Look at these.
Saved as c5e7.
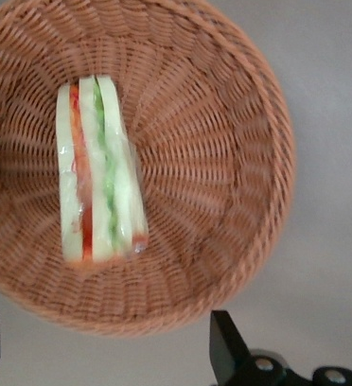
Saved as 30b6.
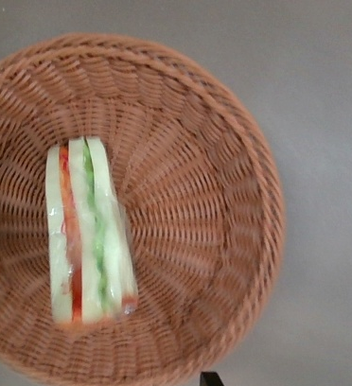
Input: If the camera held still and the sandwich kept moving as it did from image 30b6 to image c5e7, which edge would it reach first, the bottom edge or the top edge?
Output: The top edge
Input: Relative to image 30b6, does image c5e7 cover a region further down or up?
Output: Down
